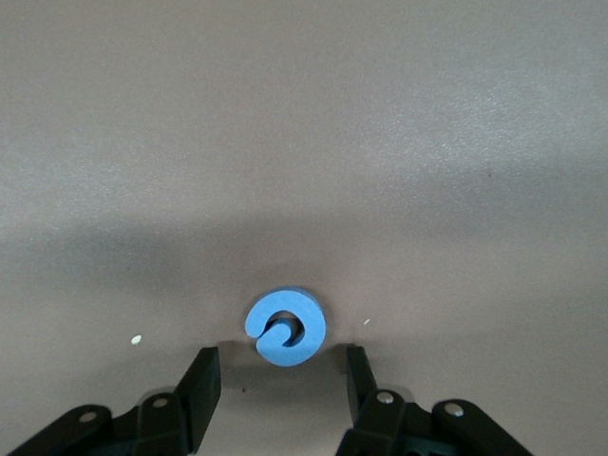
1. How far are the blue letter located at 286,328 and the surface at 114,199 from each other? Tell me briefly.
About 0.090 meters.
2. How far is the surface at 529,62 from the surface at 365,432? Answer in a sentence.
I get 0.147 meters.
3. Report the point-to-point distance between the surface at 264,107 and the surface at 304,176. Answer in a sentence.
I'd say 0.032 meters.
